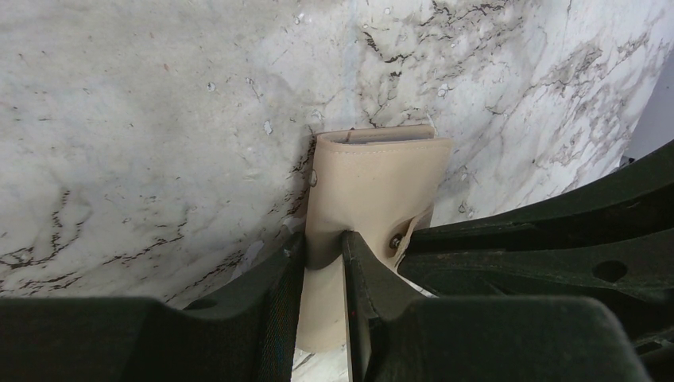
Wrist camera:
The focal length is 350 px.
depth from camera for the spot at pixel (566, 166)
Answer:
37.5 cm
What's the camera depth reading for the spot at pixel (487, 124)?
Answer:
21.9 cm
How far does the spot at pixel (129, 132) lie from the point of view of this shot?
Answer:
9.2 cm
Can you tell how far the spot at pixel (574, 192) is from the camera?
Answer:
14.6 cm
